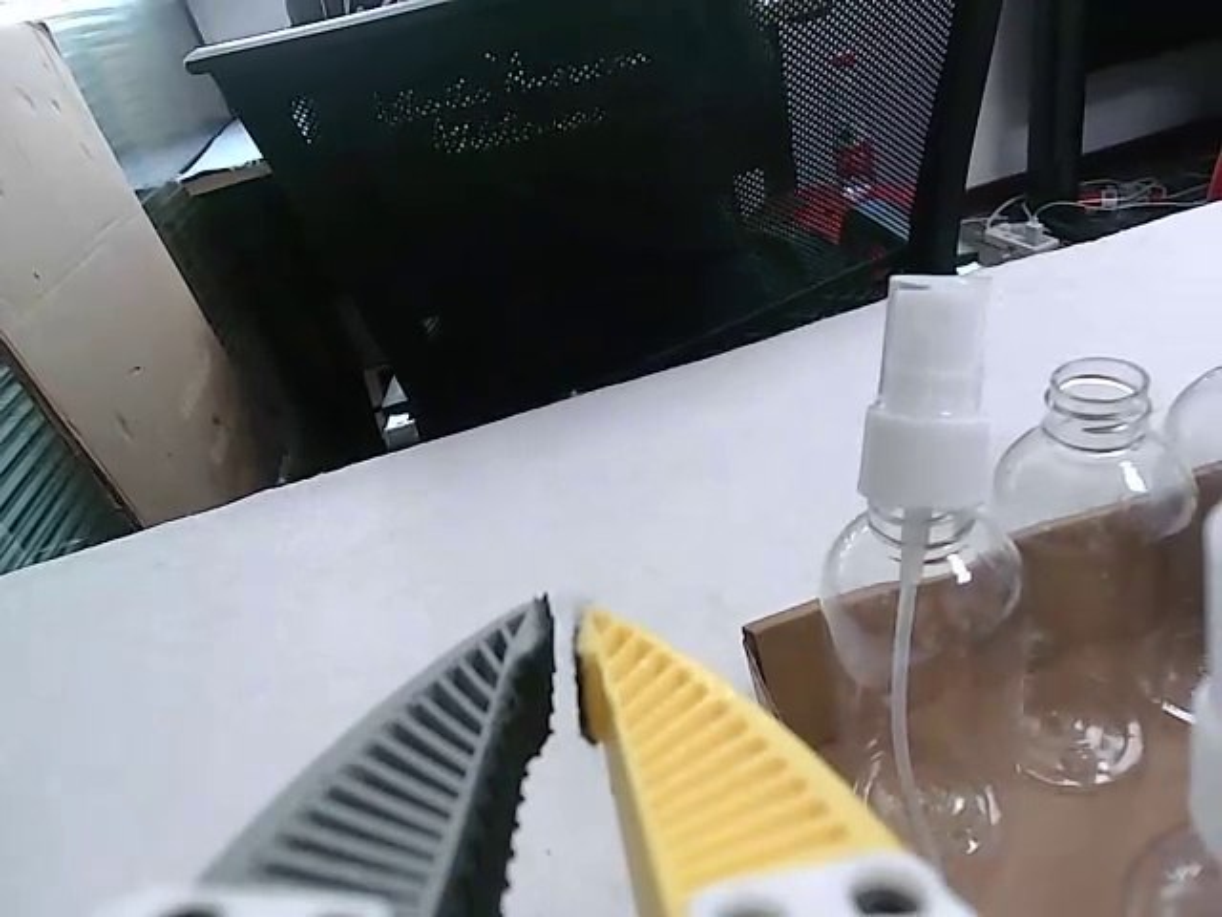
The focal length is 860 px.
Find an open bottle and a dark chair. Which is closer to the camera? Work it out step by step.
Open bottle: pixel (1095, 575), depth ≈ 20.4 cm
Dark chair: pixel (573, 209), depth ≈ 60.4 cm
Comparison: 20.4 < 60.4
Answer: open bottle
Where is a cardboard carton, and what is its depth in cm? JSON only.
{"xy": [75, 306], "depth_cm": 107.6}
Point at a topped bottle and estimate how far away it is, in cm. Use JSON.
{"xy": [921, 575], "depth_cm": 17.5}
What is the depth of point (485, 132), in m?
0.552
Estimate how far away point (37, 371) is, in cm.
96.9
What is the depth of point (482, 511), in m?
0.406
